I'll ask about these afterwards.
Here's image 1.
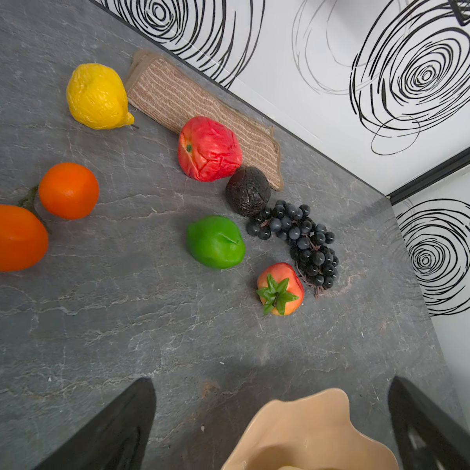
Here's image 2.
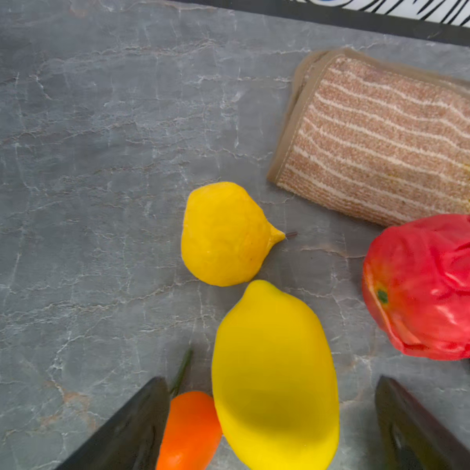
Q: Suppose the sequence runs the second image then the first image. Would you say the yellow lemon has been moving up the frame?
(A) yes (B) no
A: A
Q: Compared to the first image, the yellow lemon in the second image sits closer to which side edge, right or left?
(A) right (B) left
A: A
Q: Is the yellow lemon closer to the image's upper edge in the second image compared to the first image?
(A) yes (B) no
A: B
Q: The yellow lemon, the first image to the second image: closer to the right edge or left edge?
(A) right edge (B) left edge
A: A
